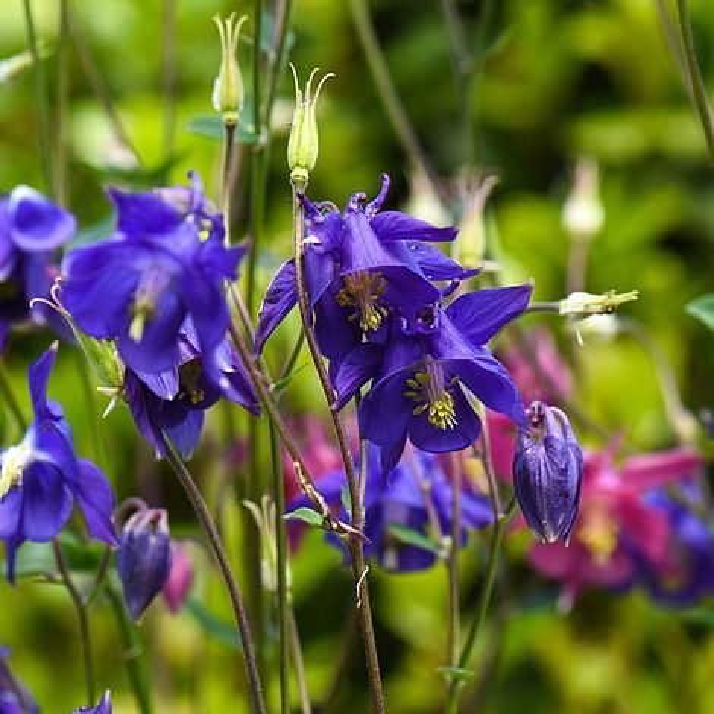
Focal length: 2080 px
How far from the camera would you say the magenta flower at pixel 616,523 is?
[A] 39.8cm [B] 92.9cm [C] 60.8cm [D] 141.9cm
=> C
between the flower stem at pixel 81,617 and the pale green bud casing at pixel 304,129 which is further from camera
[A] the flower stem [B] the pale green bud casing
=> A
depth from camera for the green stem at pixel 344,453
[A] 26.3cm [B] 39.9cm
=> B
How far would I have to move to get from the magenta flower at pixel 616,523 to the purple columbine flower at pixel 360,272 in a straight line?
[A] 22.2cm [B] 33.4cm [C] 14.8cm
=> A
The spot at 37,459 — depth?
[A] 76.4cm [B] 45.0cm
=> B
How far does the purple columbine flower at pixel 360,272 lie from the point of view of this shot?
[A] 27.2cm [B] 61.6cm [C] 40.9cm [D] 18.1cm
=> C
